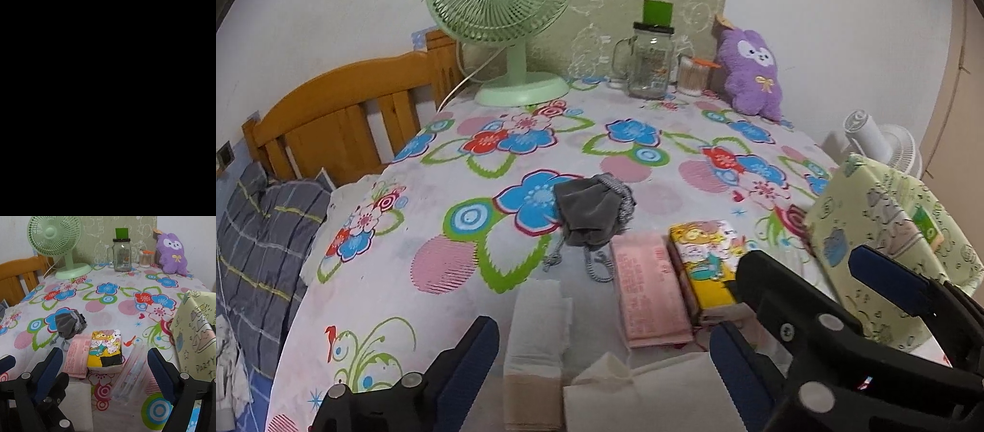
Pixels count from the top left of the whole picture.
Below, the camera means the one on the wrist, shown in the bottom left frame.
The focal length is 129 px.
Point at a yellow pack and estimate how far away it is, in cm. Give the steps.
Pixel: (106, 352)
Edge pixels: (89, 351), (121, 351)
Span in the image = 121 - 89 = 32 px
Actual span: about 5.0 cm
Distance = focal length * actual span / span in the image = 129 * 5.0 / 32 = 20.2 cm
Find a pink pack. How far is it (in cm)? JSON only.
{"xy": [77, 354], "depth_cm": 20.6}
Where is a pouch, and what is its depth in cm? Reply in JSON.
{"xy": [68, 325], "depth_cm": 23.4}
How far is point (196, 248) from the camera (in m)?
0.496
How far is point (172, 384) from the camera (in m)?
0.064
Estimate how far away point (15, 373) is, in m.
0.183
